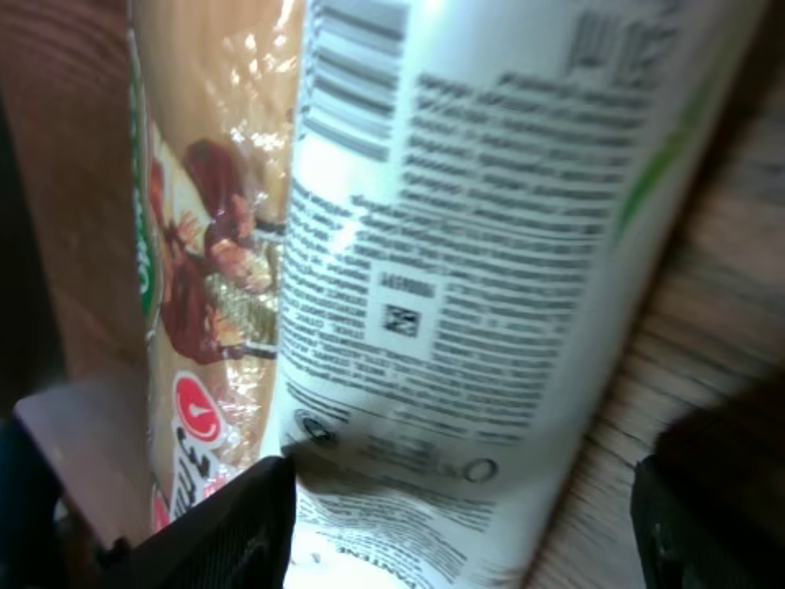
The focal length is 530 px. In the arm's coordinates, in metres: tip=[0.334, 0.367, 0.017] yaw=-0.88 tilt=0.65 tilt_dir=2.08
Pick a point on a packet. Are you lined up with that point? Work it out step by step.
Packet: at (504, 120)
Where the gripper would land if lowered straight down: (460, 486)
Offset right in the picture ≈ 0.016 m
Offset up in the picture ≈ 0.063 m
Picture right, in the arm's axes = (cos(yaw), sin(yaw)) = (cos(-0.88), sin(-0.88)) = (0.637, -0.771)
Picture up, in the arm's axes = (-sin(yaw), cos(yaw)) = (0.771, 0.637)
Move = offset right × picture right + offset up × picture up = 0.016 × (0.637, -0.771) + 0.063 × (0.771, 0.637) = (0.059, 0.028) m
New position = tip + move = (0.334, 0.367) + (0.059, 0.028) = (0.393, 0.395) m
Distance to move = √(0.059² + 0.028²) = 0.065 m
Lined up (within 0.02 m)? 0.065 ≥ 0.02, so no
